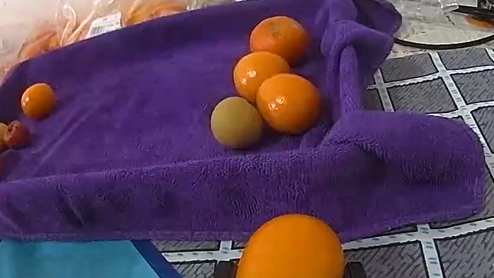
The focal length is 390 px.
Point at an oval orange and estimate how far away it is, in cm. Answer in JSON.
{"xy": [256, 67], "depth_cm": 21.7}
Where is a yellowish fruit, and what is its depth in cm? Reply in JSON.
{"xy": [290, 267], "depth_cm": 10.2}
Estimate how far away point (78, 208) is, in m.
0.166
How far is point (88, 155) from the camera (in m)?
0.228
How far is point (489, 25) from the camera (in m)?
0.284
